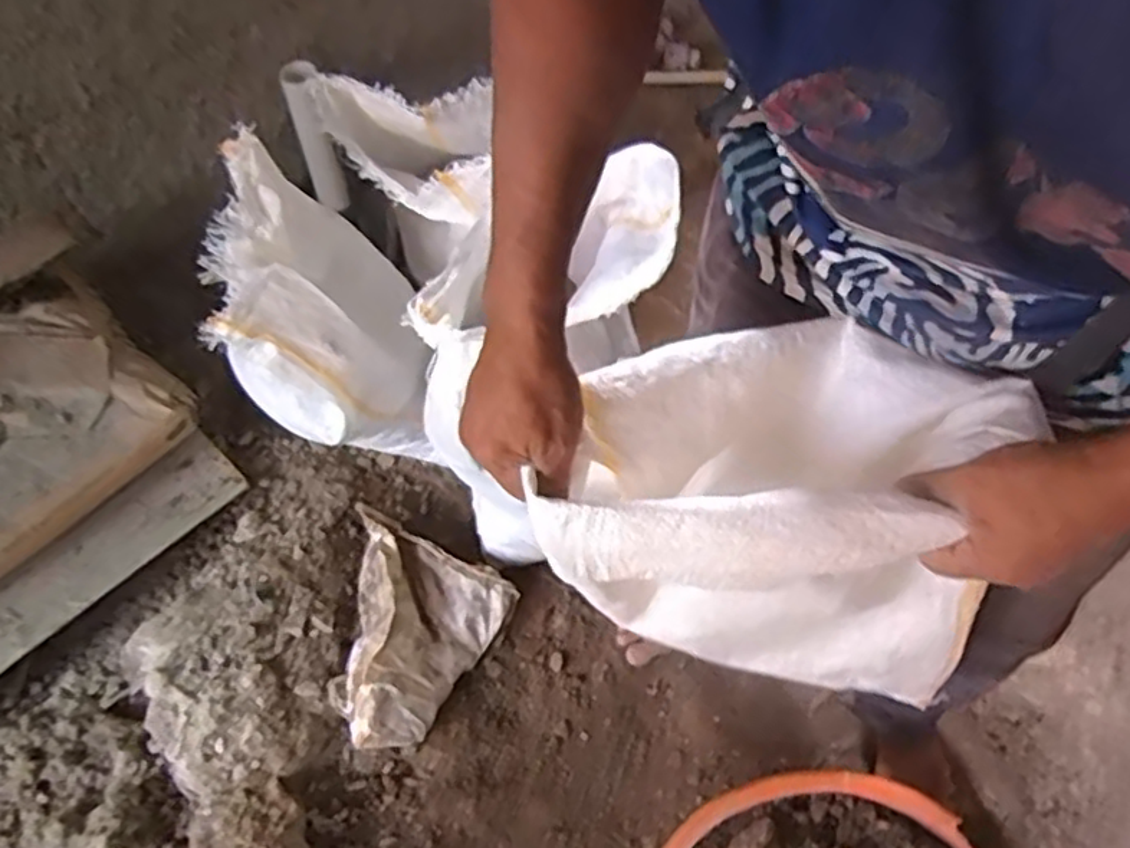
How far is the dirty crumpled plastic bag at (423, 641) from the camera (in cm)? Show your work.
Edge pixels: (452, 555), (355, 748)
Actual size ≈ 29.8 cm
Size in the image = √((452 − 355)² + (748 − 555)²) = 216 px
Focal length ≈ 820 px
Depth = focal length × actual size / size in the image = 820 × 29.8 / 216 = 113.1 cm
